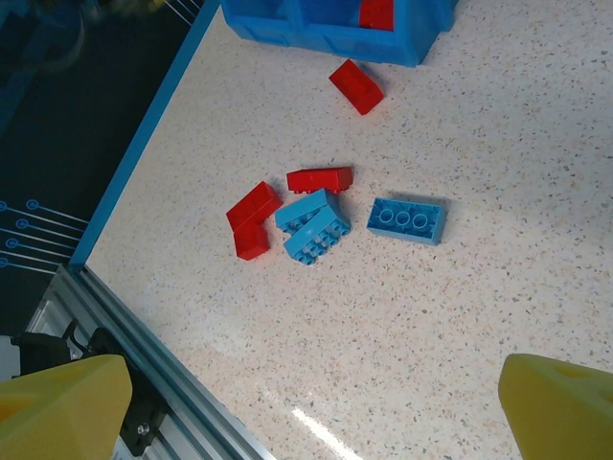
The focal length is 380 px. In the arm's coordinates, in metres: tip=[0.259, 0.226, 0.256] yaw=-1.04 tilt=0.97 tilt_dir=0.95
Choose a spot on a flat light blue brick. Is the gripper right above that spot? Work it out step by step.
Flat light blue brick: at (407, 219)
Where the gripper would land: (476, 382)
Error right in the image ≈ -0.033 m
Error up in the image ≈ 0.138 m
Image right, in the arm's axes = (cos(yaw), sin(yaw)) = (cos(-1.04), sin(-1.04)) = (0.506, -0.862)
Image up, in the arm's axes = (-sin(yaw), cos(yaw)) = (0.862, 0.506)
Move = error right × image right + error up × image up = -0.033 × (0.506, -0.862) + 0.138 × (0.862, 0.506) = (0.102, 0.098) m
Goal = tip + move = (0.259, 0.226) + (0.102, 0.098) = (0.361, 0.324) m
Distance to move = √(0.102² + 0.098²) = 0.141 m
Lined up (within 0.02 m)? 0.141 ≥ 0.02, so no
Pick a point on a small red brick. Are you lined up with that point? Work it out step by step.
Small red brick: at (319, 178)
Where the gripper would land: (476, 382)
Error right in the image ≈ -0.114 m
Error up in the image ≈ 0.197 m
Image right, in the arm's axes = (cos(yaw), sin(yaw)) = (cos(-1.04), sin(-1.04)) = (0.506, -0.862)
Image up, in the arm's axes = (-sin(yaw), cos(yaw)) = (0.862, 0.506)
Move = error right × image right + error up × image up = -0.114 × (0.506, -0.862) + 0.197 × (0.862, 0.506) = (0.112, 0.198) m
Goal = tip + move = (0.259, 0.226) + (0.112, 0.198) = (0.371, 0.424) m
Distance to move = √(0.112² + 0.198²) = 0.227 m
Lined up (within 0.02 m)? 0.227 ≥ 0.02, so no
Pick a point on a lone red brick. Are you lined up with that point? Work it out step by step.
Lone red brick: at (355, 85)
Where the gripper would land: (476, 382)
Error right in the image ≈ -0.068 m
Error up in the image ≈ 0.304 m
Image right, in the arm's axes = (cos(yaw), sin(yaw)) = (cos(-1.04), sin(-1.04)) = (0.506, -0.862)
Image up, in the arm's axes = (-sin(yaw), cos(yaw)) = (0.862, 0.506)
Move = error right × image right + error up × image up = -0.068 × (0.506, -0.862) + 0.304 × (0.862, 0.506) = (0.228, 0.212) m
Goal = tip + move = (0.259, 0.226) + (0.228, 0.212) = (0.487, 0.438) m
Distance to move = √(0.228² + 0.212²) = 0.311 m
Lined up (within 0.02 m)? 0.311 ≥ 0.02, so no
